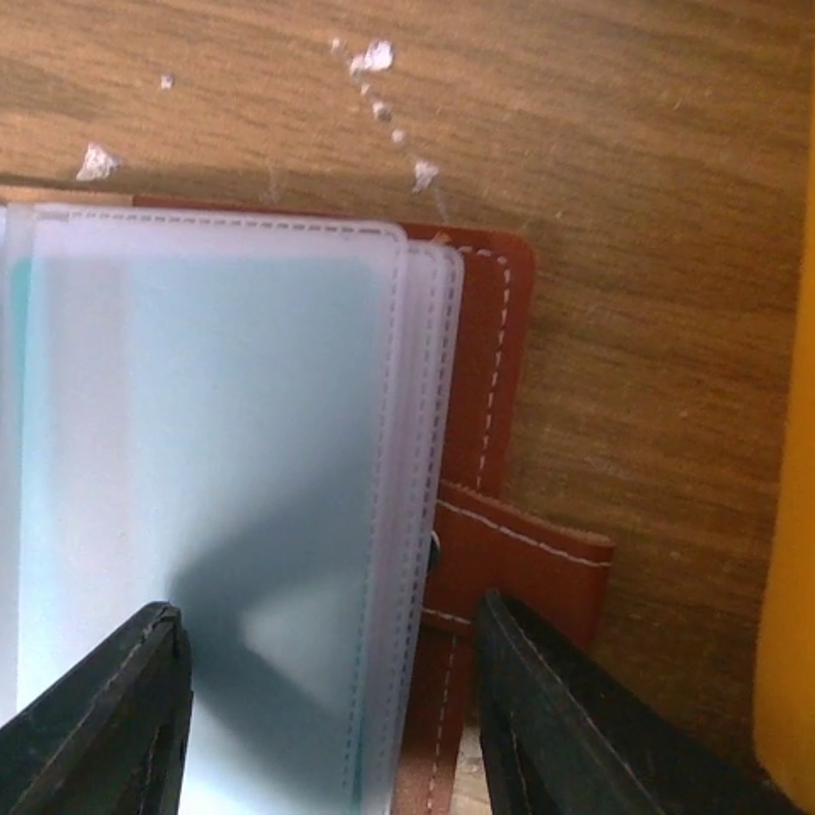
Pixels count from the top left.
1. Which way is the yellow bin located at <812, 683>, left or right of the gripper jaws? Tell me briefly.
My answer: right.
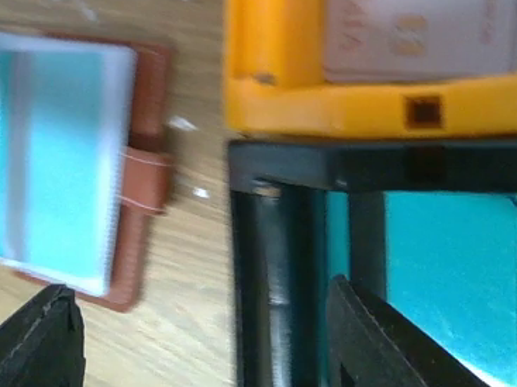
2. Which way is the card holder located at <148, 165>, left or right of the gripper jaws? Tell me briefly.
My answer: left.
